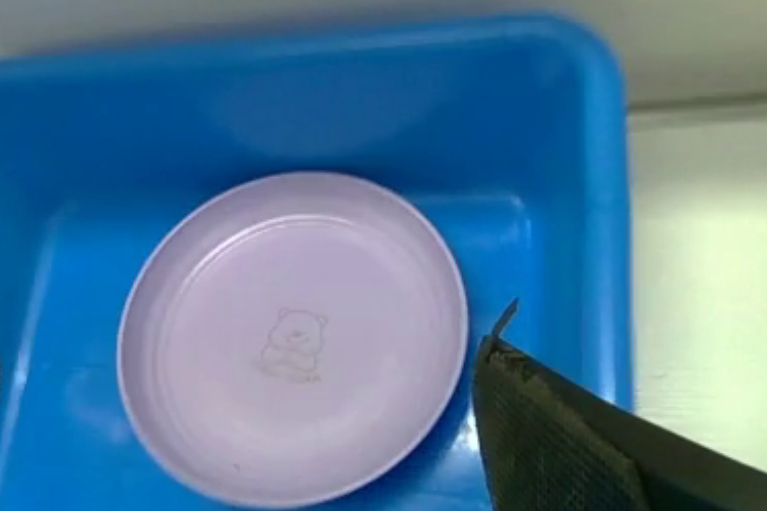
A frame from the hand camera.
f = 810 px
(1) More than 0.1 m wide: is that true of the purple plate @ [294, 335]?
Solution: yes
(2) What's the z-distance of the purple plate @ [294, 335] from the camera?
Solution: approx. 0.463 m
